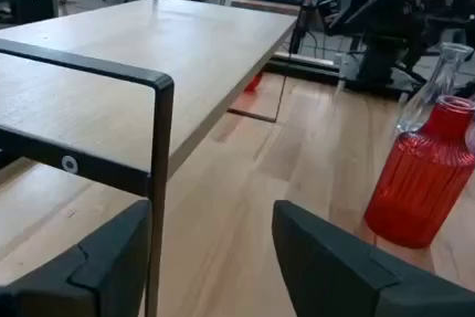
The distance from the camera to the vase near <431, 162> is 0.278 meters.
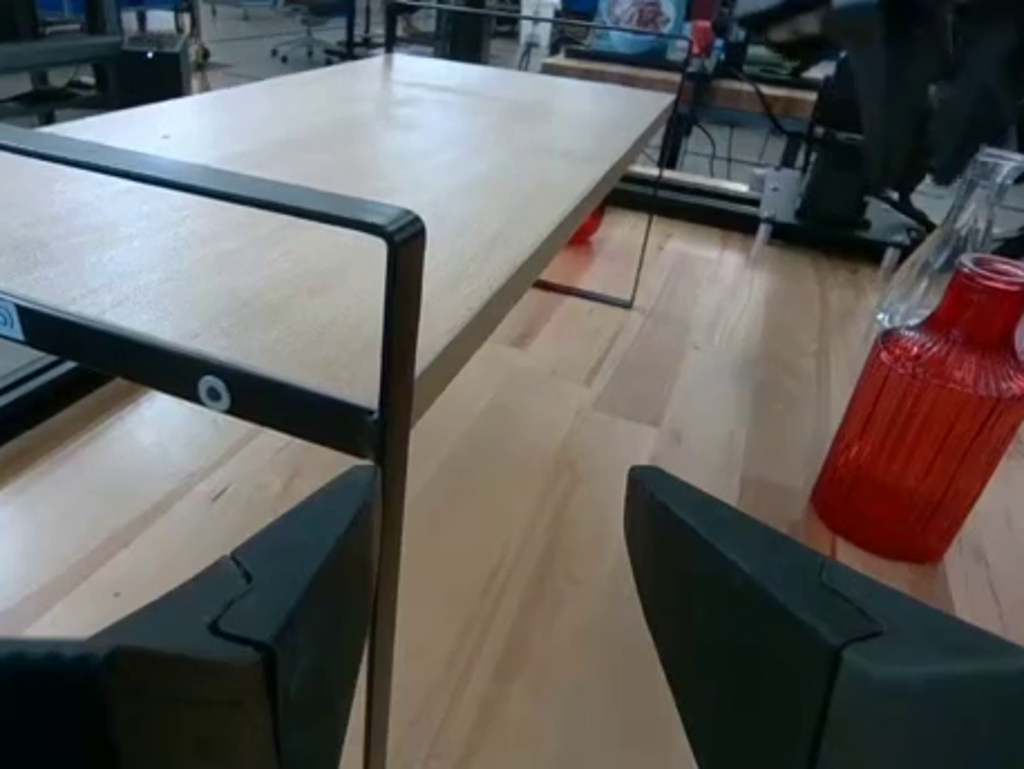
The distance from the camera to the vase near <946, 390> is 0.278 meters.
